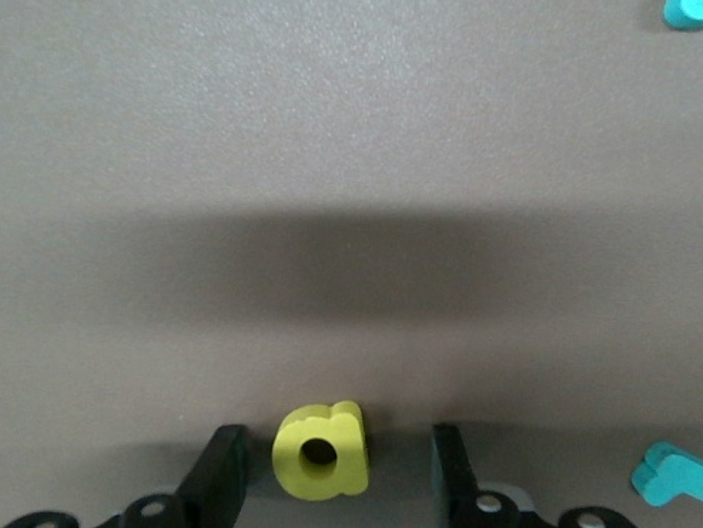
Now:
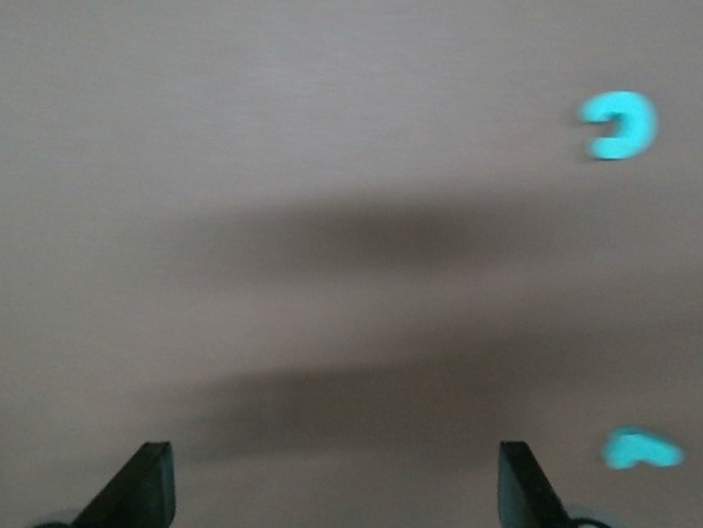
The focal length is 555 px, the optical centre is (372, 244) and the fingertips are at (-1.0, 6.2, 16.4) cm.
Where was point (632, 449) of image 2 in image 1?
[675, 477]
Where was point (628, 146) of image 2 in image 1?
out of view
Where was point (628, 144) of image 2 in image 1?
out of view
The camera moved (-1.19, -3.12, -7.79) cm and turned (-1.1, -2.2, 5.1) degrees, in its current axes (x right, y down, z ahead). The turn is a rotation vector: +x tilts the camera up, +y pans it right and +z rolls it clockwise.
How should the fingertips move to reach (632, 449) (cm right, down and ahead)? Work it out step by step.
Same point in image 1: (675, 477)
Lens distortion: small
With the camera's turn undone = (675, 477) rotated by (1.1, 2.2, -5.1) degrees = (720, 441)
Shift in x = 720 - 632 = 88 px
Pixels from centre = 720 - 372 = 348 px
Depth = (focal length * move right - pixels from centre * move ahead) / shift = (555 * (-1.19) - 348 * (-7.79)) / 88 = (-660.45 - (-2710.92)) / 88 = 2050.47 / 88 = 23.3 cm
Right of the camera ≈ 11.1 cm
Down from the camera ≈ 8.7 cm
From the fingertips = (right, down, depth) - fingertips = (11.1, 8.7, 23.3) - (-1.0, 6.2, 16.4) = (12.1, 2.5, 6.9) cm
Would closing now pinch that exact spot? no
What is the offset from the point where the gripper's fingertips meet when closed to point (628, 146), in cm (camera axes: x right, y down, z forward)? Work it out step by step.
Same point in image 1: out of view, so can't triangulate
Estimated depth ≈ 20.5 cm
Right of the camera = (x - centre x) * depth / focal length = (628 - 372) * 20.5 / 555 = 9.5 cm
Down from the camera = (y - centre y) * depth / focal length = (146 - 244) * 20.5 / 555 = -3.6 cm
From the fingertips = (right, down, depth) - fingertips = (9.5, -3.6, 20.5) - (-1.0, 6.2, 16.4) = (10.5, -9.8, 4.1) cm
Would closing now pinch that exact spot? no
